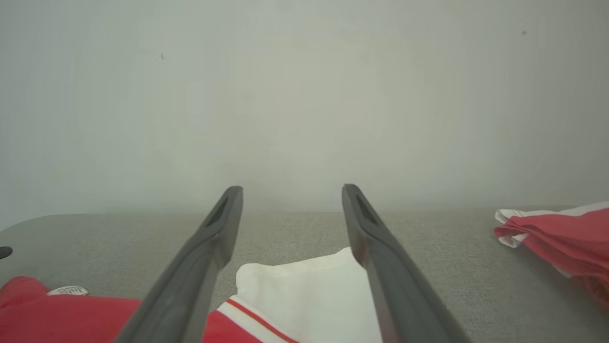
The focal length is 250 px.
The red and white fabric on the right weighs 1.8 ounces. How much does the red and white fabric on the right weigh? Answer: The red and white fabric on the right weighs 1.8 ounces.
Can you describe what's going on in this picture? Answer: Two dark gripper fingers reach in from the bottom of the view over a grey surface. Red and white fabric lies in front of them, with more of it off to the right. A plain pale wall fills the background.
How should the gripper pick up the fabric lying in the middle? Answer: Pinch a raised fold or loose edge of the cloth gently and lift it slowly so it doesn't snag.
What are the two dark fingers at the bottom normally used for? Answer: Grasping and holding objects
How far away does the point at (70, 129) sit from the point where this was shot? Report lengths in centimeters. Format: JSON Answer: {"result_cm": 55.5}
